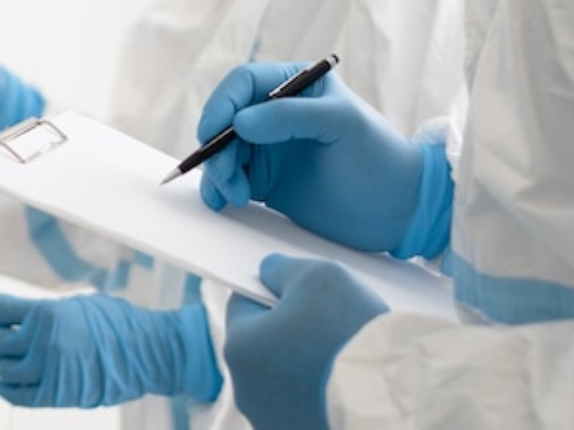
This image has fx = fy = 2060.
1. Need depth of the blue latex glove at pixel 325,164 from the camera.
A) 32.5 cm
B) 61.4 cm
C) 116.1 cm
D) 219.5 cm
C) 116.1 cm
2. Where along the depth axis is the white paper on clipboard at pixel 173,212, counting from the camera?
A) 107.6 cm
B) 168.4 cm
A) 107.6 cm
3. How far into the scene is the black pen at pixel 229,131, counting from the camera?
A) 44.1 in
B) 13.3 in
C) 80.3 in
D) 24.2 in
A) 44.1 in
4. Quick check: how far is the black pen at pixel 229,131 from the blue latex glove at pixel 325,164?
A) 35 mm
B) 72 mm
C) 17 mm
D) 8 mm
B) 72 mm
